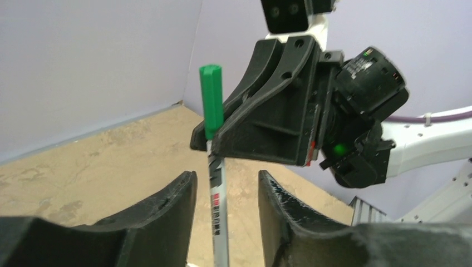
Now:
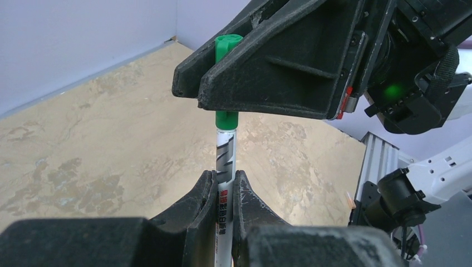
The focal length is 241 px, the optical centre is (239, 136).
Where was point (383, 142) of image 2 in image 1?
[370, 207]
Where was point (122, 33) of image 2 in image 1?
[137, 95]
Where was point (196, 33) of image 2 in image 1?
[200, 99]
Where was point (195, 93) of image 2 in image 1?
moved
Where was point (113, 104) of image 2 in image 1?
[119, 154]
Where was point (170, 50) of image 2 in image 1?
[176, 112]
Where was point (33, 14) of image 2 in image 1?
[71, 76]
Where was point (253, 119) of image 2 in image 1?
[247, 178]
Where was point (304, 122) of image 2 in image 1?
[294, 183]
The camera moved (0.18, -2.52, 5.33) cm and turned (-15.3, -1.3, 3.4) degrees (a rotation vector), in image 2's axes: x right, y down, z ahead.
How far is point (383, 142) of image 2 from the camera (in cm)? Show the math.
Match in image 1: (370, 207)
Lens distortion: small
Without the rotation = (370, 207) rotated by (15.3, 1.3, -3.4) degrees = (374, 133)
Disparity in x = 374 - 383 = -9 px, too small to triangulate
Estimated depth ≈ 71.7 cm
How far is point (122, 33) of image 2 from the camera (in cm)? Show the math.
Match in image 1: (137, 95)
Lens distortion: small
Without the rotation = (137, 95) rotated by (15.3, 1.3, -3.4) degrees = (131, 31)
Disparity in x = 131 - 122 = 9 px, too small to triangulate
Estimated depth ≈ 66.5 cm
